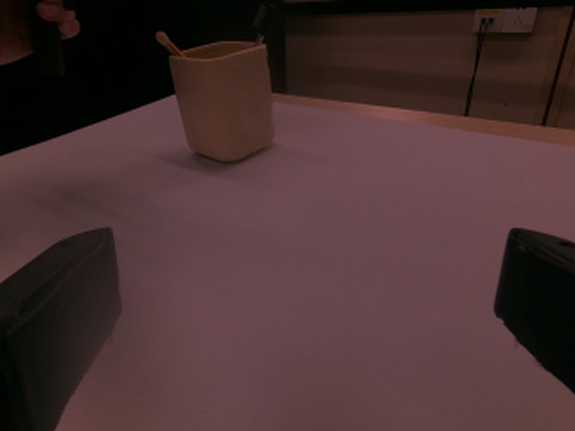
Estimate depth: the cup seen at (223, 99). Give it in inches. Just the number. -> 14.9
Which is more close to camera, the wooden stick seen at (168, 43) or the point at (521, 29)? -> wooden stick seen at (168, 43)
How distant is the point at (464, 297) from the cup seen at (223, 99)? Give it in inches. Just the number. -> 10.8
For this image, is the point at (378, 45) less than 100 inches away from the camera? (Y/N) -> Y
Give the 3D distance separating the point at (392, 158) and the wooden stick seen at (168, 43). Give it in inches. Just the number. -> 10.1
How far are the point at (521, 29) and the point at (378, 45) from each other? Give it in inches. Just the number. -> 18.4
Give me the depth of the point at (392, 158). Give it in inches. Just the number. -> 15.5
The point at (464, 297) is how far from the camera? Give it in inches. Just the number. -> 9.1
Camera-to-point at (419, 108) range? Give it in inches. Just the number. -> 59.9
